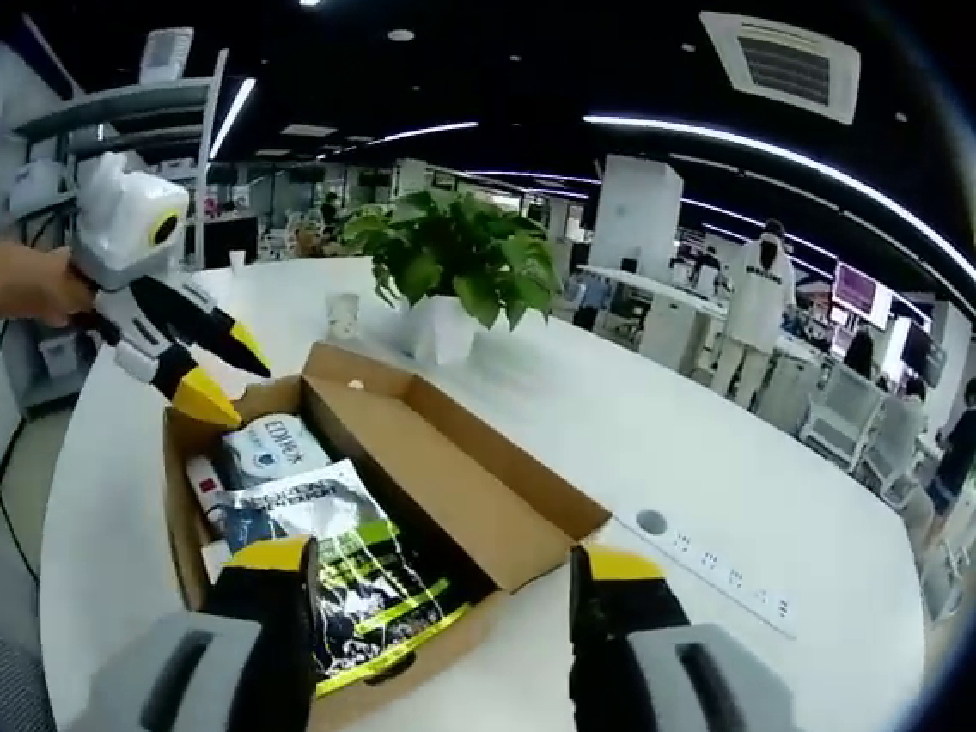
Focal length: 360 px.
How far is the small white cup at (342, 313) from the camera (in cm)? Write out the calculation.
Real size ≈ 8.4 cm
Edge pixels: (342, 294), (342, 337)
Size in the image = 337 − 294 = 43 px
Distance = focal length × real size / size in the image = 360 × 8.4 / 43 = 70.3 cm
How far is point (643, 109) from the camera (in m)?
2.617
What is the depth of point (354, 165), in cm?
562.9
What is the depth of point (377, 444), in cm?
28.9
